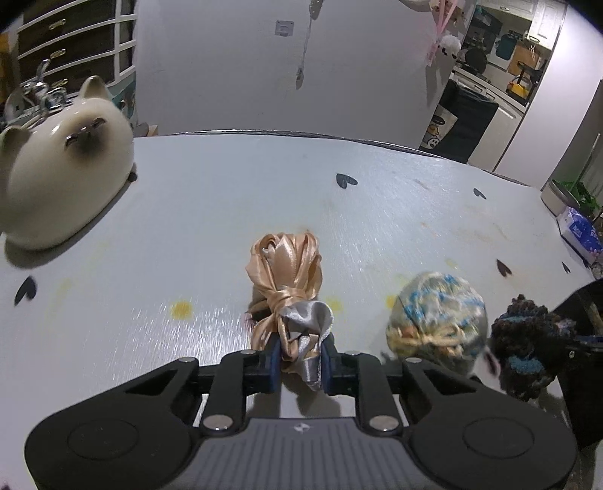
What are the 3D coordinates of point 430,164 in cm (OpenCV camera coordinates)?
(21.7, -18.4, 40.6)

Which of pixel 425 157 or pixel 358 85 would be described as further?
pixel 358 85

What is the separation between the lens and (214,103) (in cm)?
80.0

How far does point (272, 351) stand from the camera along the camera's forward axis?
0.118 meters

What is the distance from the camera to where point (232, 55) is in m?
0.678

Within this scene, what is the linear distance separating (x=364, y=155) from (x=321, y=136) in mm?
70

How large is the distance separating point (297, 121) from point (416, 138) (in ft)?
1.760

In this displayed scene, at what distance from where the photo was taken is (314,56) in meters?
0.724

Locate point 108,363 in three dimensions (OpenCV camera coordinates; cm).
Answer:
(-12.8, 5.9, 14.9)

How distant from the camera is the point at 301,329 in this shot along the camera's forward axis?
0.475ft

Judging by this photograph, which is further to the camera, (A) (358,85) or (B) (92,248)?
(A) (358,85)

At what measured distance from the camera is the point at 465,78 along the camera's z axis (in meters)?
1.686

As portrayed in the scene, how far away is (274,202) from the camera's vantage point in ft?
0.888

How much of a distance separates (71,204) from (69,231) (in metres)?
0.028

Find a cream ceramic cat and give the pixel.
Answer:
[57,177]

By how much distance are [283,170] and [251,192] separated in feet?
0.191

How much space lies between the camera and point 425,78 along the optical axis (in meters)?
0.811

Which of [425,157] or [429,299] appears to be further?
[425,157]
